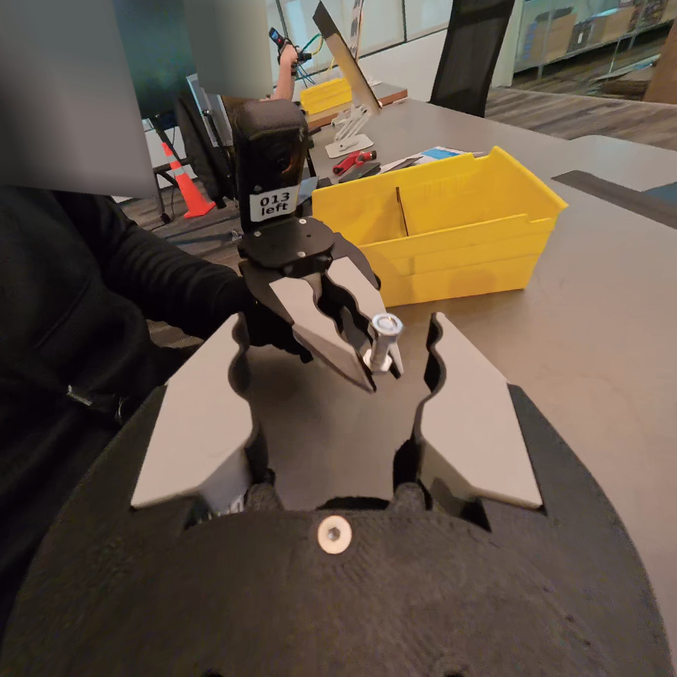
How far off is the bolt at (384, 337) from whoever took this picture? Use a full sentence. The photo places the bolt at (384, 337) at a depth of 0.150 m.
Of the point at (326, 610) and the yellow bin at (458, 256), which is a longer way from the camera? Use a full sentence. Seen from the camera, of the point at (326, 610) and the yellow bin at (458, 256) the further one is the yellow bin at (458, 256).
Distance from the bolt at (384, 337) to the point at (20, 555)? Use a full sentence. The segment joining the point at (20, 555) and the bolt at (384, 337) has a length of 0.239 m.
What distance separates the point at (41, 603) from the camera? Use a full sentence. Seen from the camera, the point at (41, 603) lies at a depth of 0.044 m.
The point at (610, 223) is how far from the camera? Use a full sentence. Seen from the camera, the point at (610, 223) lies at a depth of 0.392 m.
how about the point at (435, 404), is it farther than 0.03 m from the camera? Yep
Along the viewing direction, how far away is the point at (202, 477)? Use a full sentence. The photo places the point at (202, 477) at a depth of 0.062 m.
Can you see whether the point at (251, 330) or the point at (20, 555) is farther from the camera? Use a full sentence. Checking the point at (251, 330) against the point at (20, 555), the farther from the camera turns out to be the point at (251, 330).
